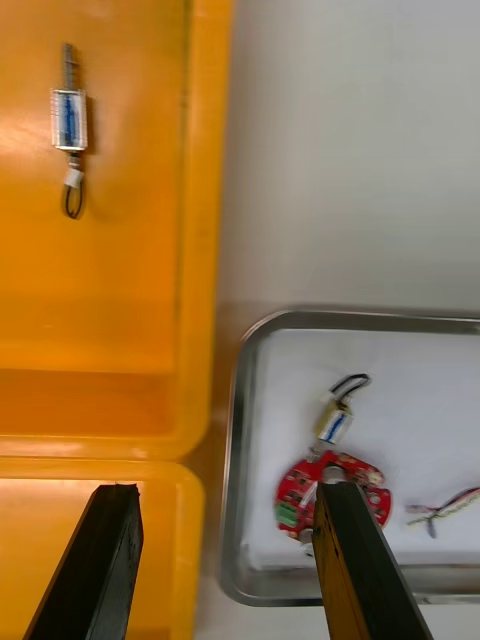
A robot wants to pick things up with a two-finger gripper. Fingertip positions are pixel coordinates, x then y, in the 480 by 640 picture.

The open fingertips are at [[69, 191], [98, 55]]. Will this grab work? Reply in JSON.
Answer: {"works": true}

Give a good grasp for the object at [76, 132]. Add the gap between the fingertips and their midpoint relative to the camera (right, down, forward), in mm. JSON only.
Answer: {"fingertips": [[41, 123], [109, 125]], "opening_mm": 38, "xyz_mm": [-88, -105, 221]}

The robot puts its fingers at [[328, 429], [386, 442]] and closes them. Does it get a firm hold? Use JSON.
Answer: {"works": false, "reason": "finger_hits_object"}

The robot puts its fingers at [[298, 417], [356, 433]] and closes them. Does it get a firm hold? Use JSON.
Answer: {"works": true}

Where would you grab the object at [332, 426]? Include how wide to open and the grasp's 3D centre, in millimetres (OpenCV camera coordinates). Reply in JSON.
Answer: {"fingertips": [[309, 411], [352, 428]], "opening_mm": 38, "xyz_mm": [75, 82, 291]}

